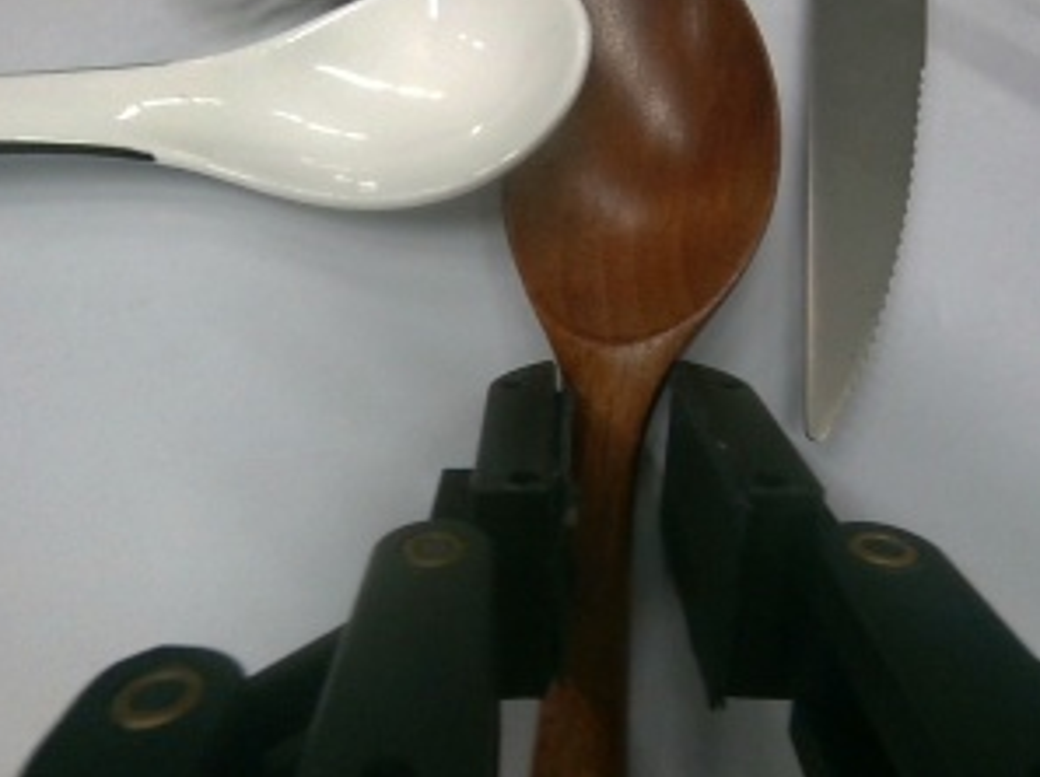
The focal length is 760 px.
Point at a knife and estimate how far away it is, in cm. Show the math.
Pixel: (856, 166)
Endpoints: (807, 206), (905, 206)
Apparent span = 905 - 807 = 98 px
True span: about 1.6 cm
Distance from the camera = focal length * true span / apparent span = 760 * 1.6 / 98 = 12.4 cm
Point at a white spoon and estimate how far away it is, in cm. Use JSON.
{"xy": [358, 85], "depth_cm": 12.0}
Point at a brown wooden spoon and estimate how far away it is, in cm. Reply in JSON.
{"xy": [646, 183], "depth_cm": 10.1}
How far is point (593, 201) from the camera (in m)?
0.10
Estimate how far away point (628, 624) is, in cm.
9.1
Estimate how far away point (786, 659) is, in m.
0.07
